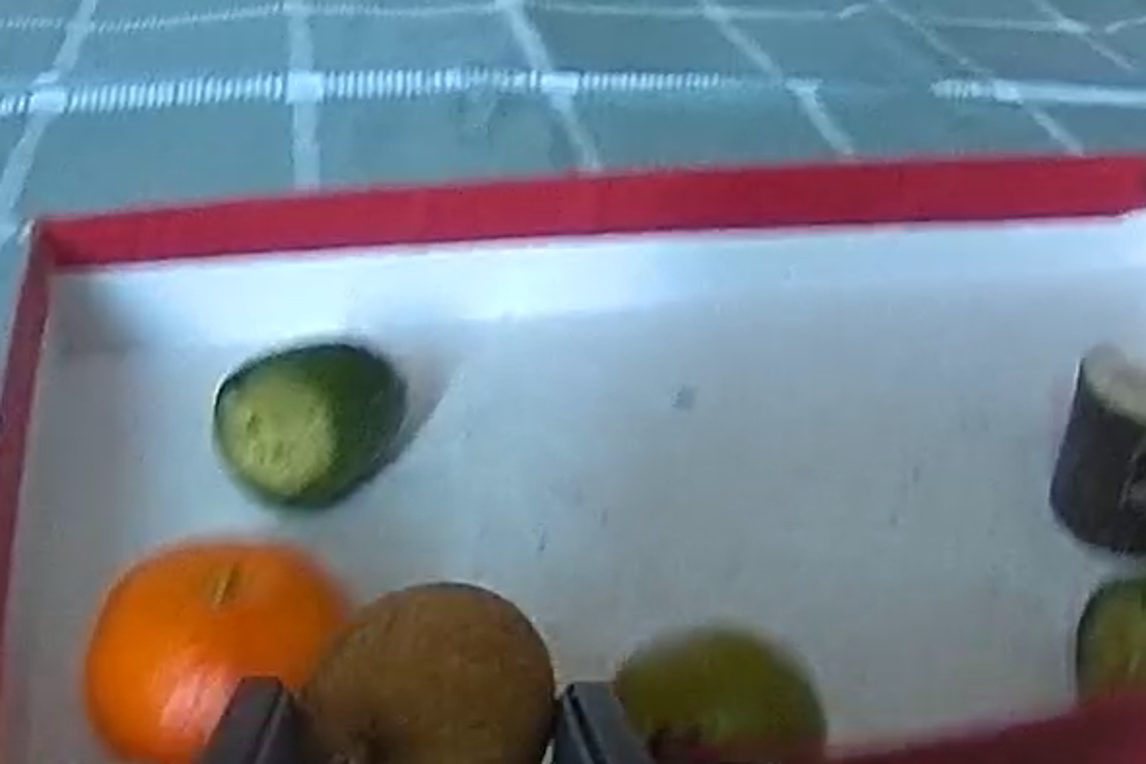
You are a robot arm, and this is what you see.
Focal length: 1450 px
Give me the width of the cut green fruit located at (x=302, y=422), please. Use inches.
1.5
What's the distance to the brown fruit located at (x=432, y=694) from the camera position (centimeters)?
14.7
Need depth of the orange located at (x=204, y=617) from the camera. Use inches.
8.0
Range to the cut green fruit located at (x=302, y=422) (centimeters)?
27.2
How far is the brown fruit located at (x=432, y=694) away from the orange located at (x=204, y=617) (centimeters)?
6.5
